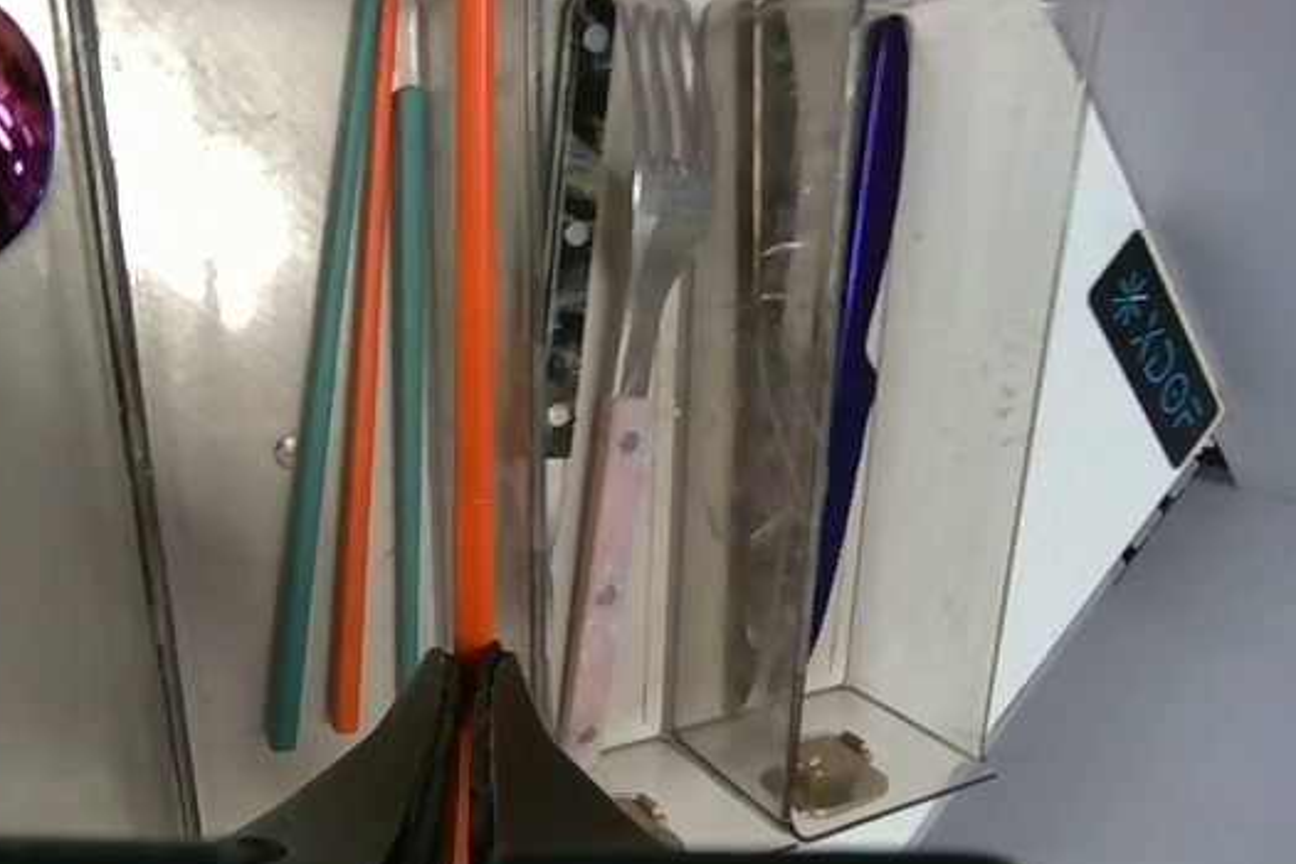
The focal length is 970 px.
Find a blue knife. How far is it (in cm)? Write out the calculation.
Pixel: (877, 174)
Edge pixels: (841, 556), (893, 15)
Apparent size = √((893 - 841)² + (556 - 15)²) = 543 px
True size ≈ 16.7 cm
Depth = focal length · true size / apparent size = 970 · 16.7 / 543 = 29.8 cm
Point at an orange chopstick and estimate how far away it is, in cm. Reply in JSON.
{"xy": [378, 169], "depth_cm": 22.8}
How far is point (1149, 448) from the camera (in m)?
0.40
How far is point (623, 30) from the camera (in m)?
0.24
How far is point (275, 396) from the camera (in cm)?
23.7
